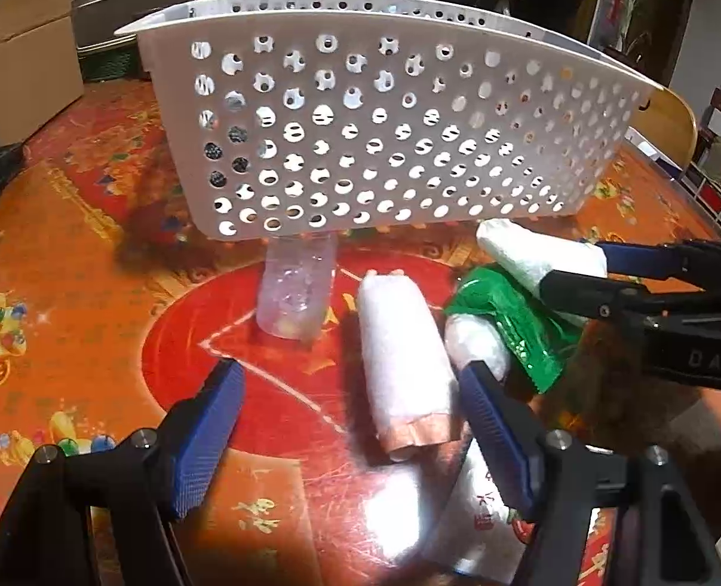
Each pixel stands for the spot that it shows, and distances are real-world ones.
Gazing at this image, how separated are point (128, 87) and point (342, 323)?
50.1cm

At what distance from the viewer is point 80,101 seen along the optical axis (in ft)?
1.191

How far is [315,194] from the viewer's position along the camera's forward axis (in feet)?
0.553

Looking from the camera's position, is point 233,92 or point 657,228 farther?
point 657,228

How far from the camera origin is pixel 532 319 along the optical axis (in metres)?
0.157

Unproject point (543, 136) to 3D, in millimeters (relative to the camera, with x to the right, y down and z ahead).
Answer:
(97, -80, 162)

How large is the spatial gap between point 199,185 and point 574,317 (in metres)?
0.187

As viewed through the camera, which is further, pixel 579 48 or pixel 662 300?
pixel 579 48

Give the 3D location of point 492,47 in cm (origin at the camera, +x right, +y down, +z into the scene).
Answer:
(5.4, -9.8, 11.7)

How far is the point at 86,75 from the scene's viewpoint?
16.37 inches

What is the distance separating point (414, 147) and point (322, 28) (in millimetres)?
68

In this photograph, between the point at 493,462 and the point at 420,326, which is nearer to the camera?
the point at 493,462

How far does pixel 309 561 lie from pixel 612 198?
365 mm

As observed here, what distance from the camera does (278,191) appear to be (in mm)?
161

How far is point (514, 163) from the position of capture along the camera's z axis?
17.7 centimetres

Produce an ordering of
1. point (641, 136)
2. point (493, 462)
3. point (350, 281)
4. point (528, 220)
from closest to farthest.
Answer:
1. point (493, 462)
2. point (350, 281)
3. point (528, 220)
4. point (641, 136)

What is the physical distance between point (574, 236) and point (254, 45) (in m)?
0.239

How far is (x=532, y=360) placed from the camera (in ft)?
0.457

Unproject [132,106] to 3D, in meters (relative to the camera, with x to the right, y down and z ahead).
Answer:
(-0.273, -0.218, 0.335)

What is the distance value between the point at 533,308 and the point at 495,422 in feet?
0.301

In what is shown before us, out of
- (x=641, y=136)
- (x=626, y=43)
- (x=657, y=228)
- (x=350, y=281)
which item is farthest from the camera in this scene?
(x=626, y=43)

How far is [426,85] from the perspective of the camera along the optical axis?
0.129m

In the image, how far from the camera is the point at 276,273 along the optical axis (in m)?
0.160
